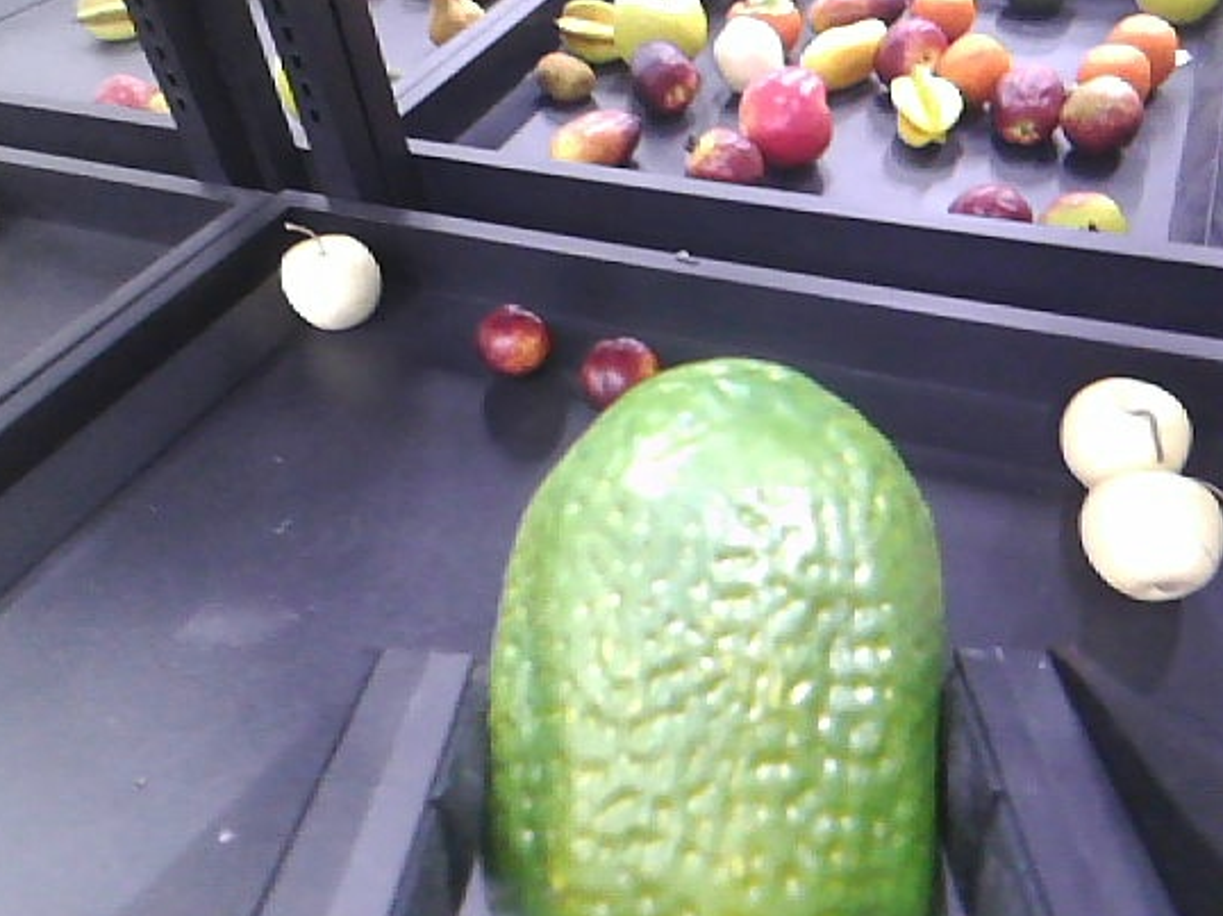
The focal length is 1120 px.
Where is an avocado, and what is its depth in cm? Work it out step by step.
Location: (714, 648)
Opposite edges: (489, 686), (942, 686)
Size in the image = 942 − 489 = 453 px
True size ≈ 4.9 cm
Distance from the camera = focal length × true size ÷ size in the image = 1120 × 4.9 ÷ 453 = 12.1 cm
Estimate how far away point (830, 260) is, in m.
0.959
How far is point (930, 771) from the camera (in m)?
0.118
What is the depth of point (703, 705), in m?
0.112
